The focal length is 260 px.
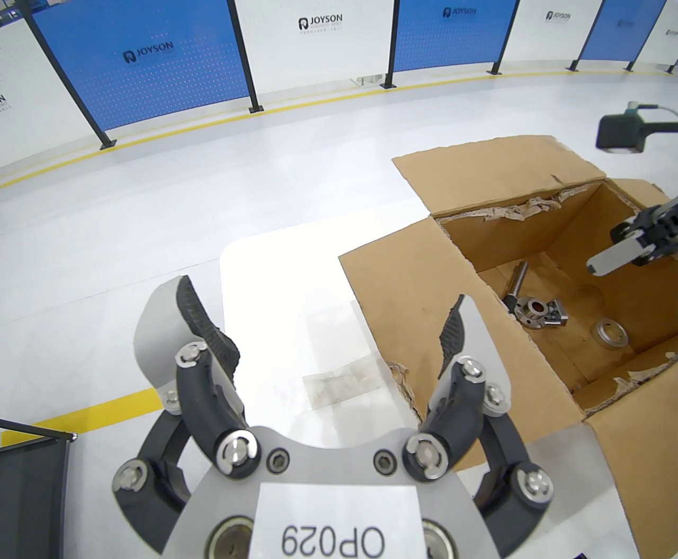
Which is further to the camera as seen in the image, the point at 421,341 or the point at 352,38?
the point at 352,38

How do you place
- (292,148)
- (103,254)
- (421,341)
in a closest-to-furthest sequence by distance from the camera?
1. (421,341)
2. (103,254)
3. (292,148)

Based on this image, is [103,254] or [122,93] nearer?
[103,254]

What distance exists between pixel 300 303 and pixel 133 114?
2830mm

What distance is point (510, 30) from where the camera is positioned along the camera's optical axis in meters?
2.440

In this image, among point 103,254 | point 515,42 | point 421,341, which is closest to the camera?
point 421,341

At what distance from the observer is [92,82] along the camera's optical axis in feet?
5.996

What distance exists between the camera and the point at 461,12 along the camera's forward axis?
2214 millimetres

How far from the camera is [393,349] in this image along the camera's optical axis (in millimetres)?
214

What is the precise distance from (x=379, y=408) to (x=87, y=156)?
3071mm

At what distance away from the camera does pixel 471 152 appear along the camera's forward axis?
0.360 m

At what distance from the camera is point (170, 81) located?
2.022 meters

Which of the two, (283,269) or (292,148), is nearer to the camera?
(283,269)

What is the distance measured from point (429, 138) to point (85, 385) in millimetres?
2571

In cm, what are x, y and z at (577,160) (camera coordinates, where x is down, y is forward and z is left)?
(-19.1, 35.8, -38.0)

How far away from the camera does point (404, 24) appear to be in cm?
218.8

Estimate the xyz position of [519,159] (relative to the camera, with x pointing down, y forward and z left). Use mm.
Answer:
(-183, 352, -278)

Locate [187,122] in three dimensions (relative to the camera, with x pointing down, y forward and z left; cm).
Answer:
(-153.7, 229.9, 132.0)

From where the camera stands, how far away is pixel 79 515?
73.3 cm

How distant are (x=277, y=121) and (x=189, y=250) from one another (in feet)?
5.065

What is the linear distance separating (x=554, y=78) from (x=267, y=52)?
3.330 metres

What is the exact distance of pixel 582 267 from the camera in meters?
0.404

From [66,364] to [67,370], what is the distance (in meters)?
0.032
